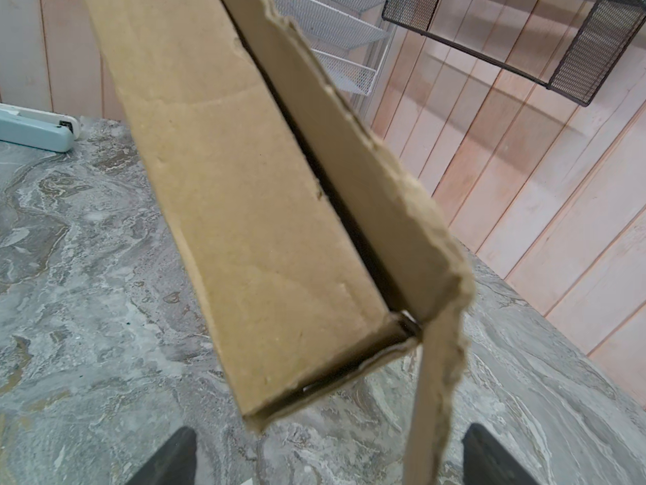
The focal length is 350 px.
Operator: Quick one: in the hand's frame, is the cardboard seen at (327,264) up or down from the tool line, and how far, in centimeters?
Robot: 4.4 up
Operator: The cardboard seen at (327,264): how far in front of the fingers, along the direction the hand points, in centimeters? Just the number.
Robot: 1.6
